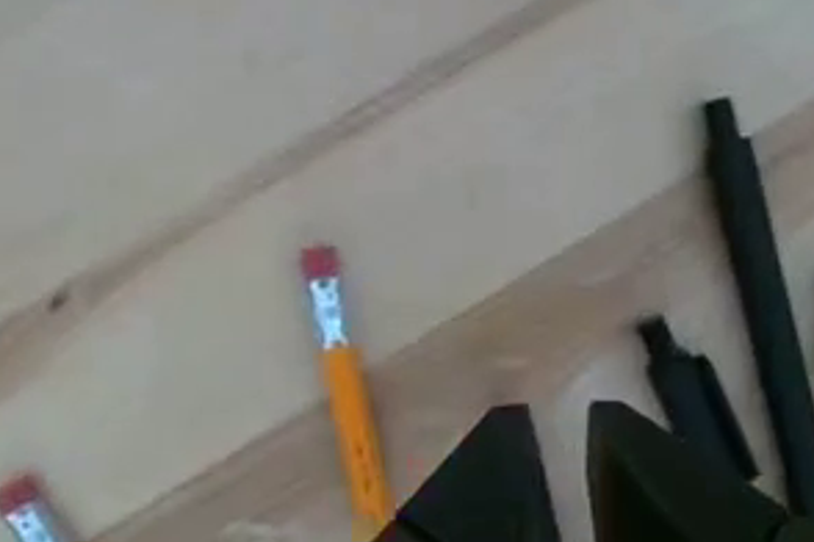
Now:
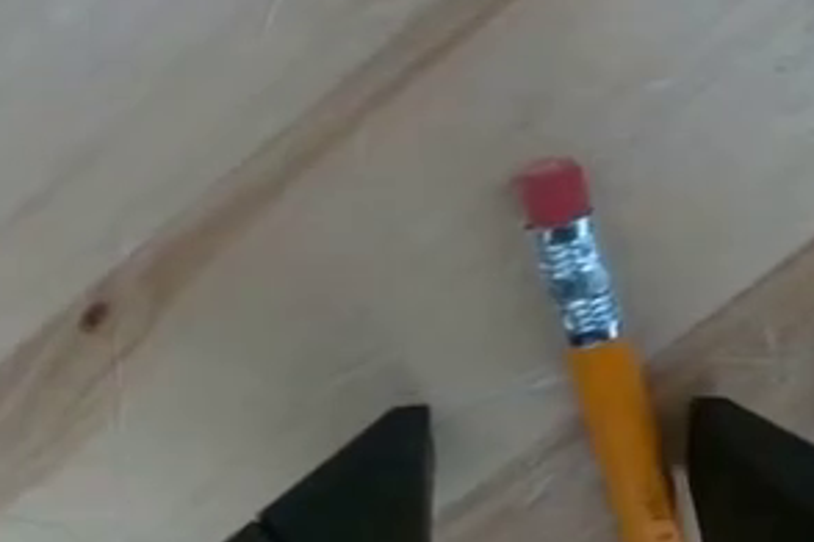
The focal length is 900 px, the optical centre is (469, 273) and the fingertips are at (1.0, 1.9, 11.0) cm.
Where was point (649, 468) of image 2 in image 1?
[360, 430]
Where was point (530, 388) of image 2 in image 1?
[300, 377]
